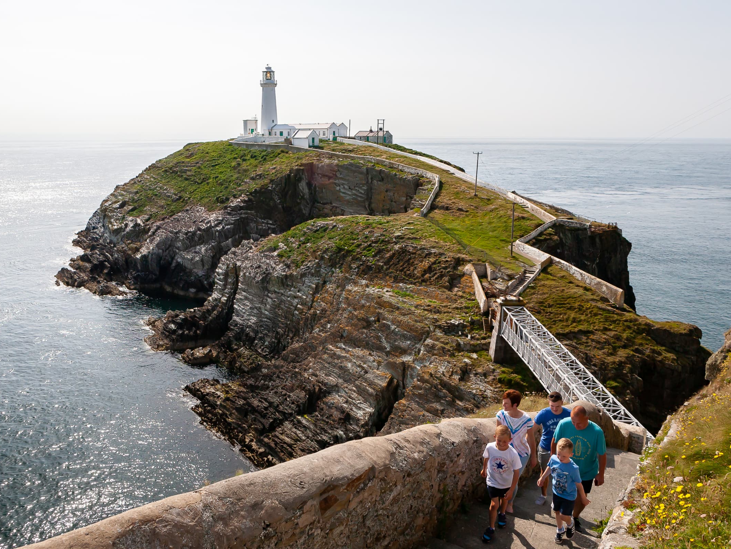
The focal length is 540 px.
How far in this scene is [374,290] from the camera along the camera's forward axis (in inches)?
1373

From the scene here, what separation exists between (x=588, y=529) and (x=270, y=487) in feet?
15.7

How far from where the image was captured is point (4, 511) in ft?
82.0

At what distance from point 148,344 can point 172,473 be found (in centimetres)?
1904

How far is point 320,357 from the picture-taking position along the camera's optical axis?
112ft

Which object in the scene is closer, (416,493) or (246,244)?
(416,493)

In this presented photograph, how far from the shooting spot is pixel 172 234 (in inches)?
2450

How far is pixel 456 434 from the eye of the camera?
26.5ft

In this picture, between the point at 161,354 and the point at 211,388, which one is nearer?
the point at 211,388

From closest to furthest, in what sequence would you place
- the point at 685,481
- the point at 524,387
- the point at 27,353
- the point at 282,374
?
the point at 685,481
the point at 524,387
the point at 282,374
the point at 27,353

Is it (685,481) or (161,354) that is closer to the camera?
(685,481)

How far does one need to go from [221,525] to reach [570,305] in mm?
27263

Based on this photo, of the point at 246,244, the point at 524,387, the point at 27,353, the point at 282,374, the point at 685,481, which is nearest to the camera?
the point at 685,481

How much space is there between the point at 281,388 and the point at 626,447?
24818mm

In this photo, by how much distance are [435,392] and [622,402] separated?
8469 mm

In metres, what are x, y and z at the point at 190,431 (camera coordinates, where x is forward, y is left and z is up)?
(32.30, 10.42, -9.32)

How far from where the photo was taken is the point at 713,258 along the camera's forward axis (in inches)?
2664

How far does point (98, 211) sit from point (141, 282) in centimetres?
2339

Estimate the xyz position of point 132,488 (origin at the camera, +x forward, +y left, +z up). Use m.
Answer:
(27.10, 11.59, -10.63)

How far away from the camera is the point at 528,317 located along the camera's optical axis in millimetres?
25581

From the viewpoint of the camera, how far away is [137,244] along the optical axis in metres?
64.4

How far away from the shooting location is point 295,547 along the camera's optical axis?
5.77 metres

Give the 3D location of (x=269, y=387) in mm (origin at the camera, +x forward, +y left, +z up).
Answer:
(34541, 6119, -7220)
